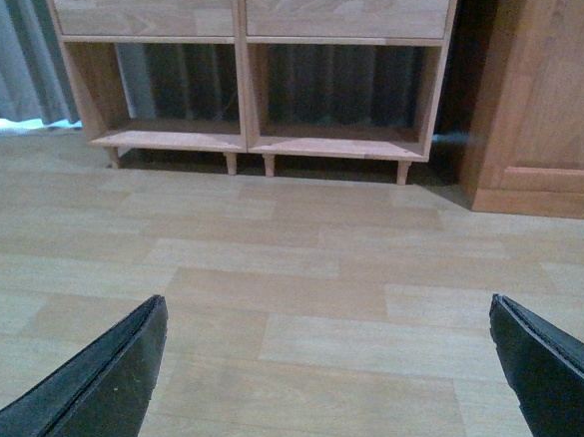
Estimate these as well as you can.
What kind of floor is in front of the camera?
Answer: It's a light, wood-look floor laid out in a plank pattern.
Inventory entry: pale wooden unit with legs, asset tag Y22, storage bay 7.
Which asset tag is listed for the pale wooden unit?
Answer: Asset tag Y22.
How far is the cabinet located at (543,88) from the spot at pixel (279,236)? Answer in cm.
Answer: 76.7
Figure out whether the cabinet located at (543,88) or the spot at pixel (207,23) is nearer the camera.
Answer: cabinet located at (543,88)
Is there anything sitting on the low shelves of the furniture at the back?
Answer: No, the low open shelves look empty.
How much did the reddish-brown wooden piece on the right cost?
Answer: The photo can't tell me that.
